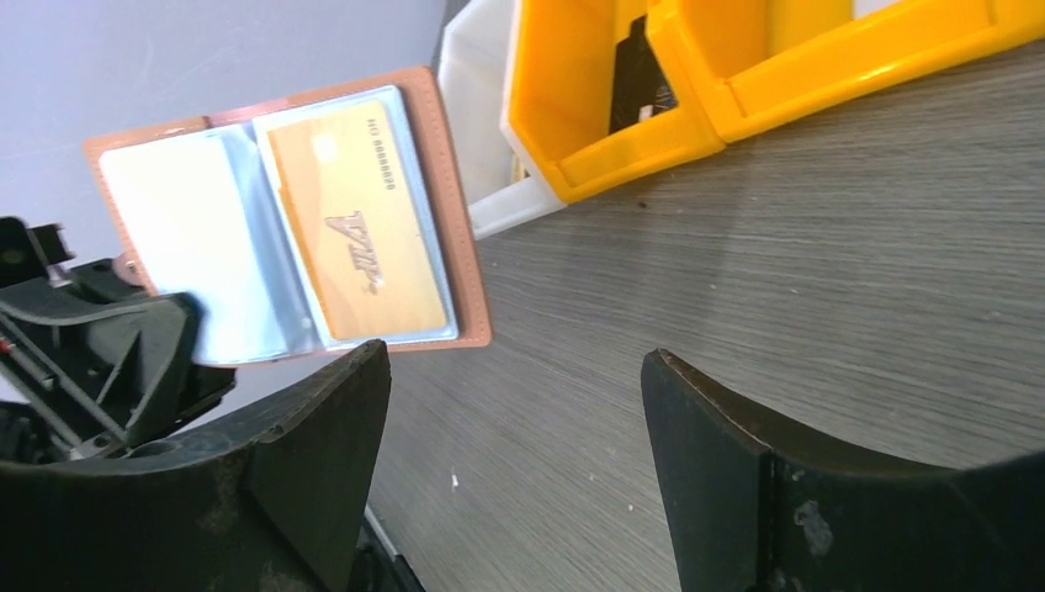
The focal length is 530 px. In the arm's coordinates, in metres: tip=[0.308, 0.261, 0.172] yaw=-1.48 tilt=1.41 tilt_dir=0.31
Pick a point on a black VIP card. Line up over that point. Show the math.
Black VIP card: at (643, 98)
Spot straight below the gripper: (798, 422)
Error right in the picture ≈ -0.043 m
Error up in the picture ≈ 0.207 m
Picture right, in the arm's axes = (cos(yaw), sin(yaw)) = (cos(-1.48), sin(-1.48)) = (0.091, -0.996)
Picture up, in the arm's axes = (-sin(yaw), cos(yaw)) = (0.996, 0.091)
Move = error right × picture right + error up × picture up = -0.043 × (0.091, -0.996) + 0.207 × (0.996, 0.091) = (0.202, 0.062) m
New position = tip + move = (0.308, 0.261) + (0.202, 0.062) = (0.510, 0.323) m
Length of the move = √(0.202² + 0.062²) = 0.211 m
Lined up before the move (within 0.02 m)? 0.211 ≥ 0.02, so no
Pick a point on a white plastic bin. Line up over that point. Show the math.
White plastic bin: at (505, 204)
Spot straight below the gripper: (798, 422)
Error right in the picture ≈ -0.156 m
Error up in the picture ≈ 0.177 m
Picture right, in the arm's axes = (cos(yaw), sin(yaw)) = (cos(-1.48), sin(-1.48)) = (0.091, -0.996)
Picture up, in the arm's axes = (-sin(yaw), cos(yaw)) = (0.996, 0.091)
Move = error right × picture right + error up × picture up = -0.156 × (0.091, -0.996) + 0.177 × (0.996, 0.091) = (0.162, 0.171) m
New position = tip + move = (0.308, 0.261) + (0.162, 0.171) = (0.470, 0.432) m
Length of the move = √(0.162² + 0.171²) = 0.236 m
Lined up before the move (within 0.02 m)? 0.236 ≥ 0.02, so no
